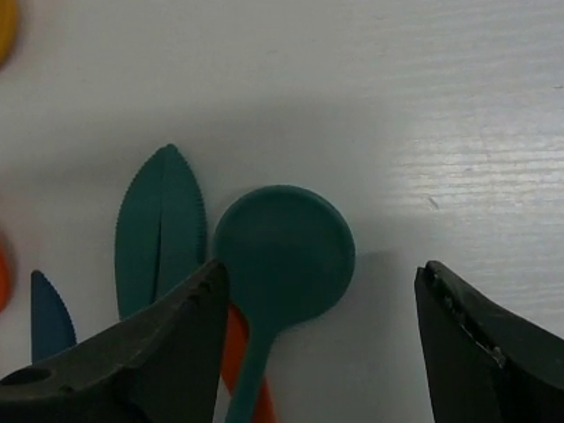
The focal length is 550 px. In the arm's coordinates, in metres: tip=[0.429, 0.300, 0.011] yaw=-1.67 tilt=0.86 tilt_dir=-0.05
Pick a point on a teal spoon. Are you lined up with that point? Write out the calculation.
Teal spoon: pixel (283, 252)
Spot straight below the gripper: (325, 269)
Error right in the picture ≈ -0.013 m
Error up in the picture ≈ 0.005 m
Picture right, in the arm's axes = (cos(yaw), sin(yaw)) = (cos(-1.67), sin(-1.67)) = (-0.099, -0.995)
Picture up, in the arm's axes = (-sin(yaw), cos(yaw)) = (0.995, -0.099)
Move = error right × picture right + error up × picture up = -0.013 × (-0.099, -0.995) + 0.005 × (0.995, -0.099) = (0.006, 0.012) m
Goal = tip + move = (0.429, 0.300) + (0.006, 0.012) = (0.435, 0.312) m
Length of the move = √(0.006² + 0.012²) = 0.013 m
Lined up (within 0.02 m)? 0.013 < 0.02, so yes
